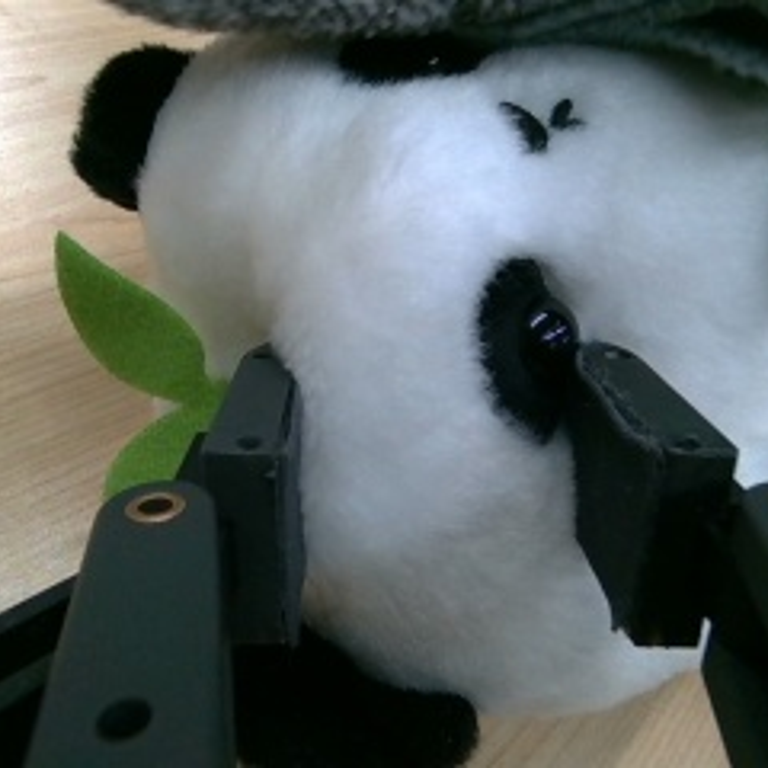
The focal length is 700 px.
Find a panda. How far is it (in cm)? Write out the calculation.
Pixel: (392, 187)
Edge pixels: (558, 46), (558, 712)
Size in pixels = 712 - 46 = 666 px
Physical size: about 9.7 cm
Distance from the camera = focal length * physical size / size in pixels = 700 * 9.7 / 666 = 10.2 cm
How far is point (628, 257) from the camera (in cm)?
9.6
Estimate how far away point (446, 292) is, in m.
0.093
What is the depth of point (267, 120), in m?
0.108
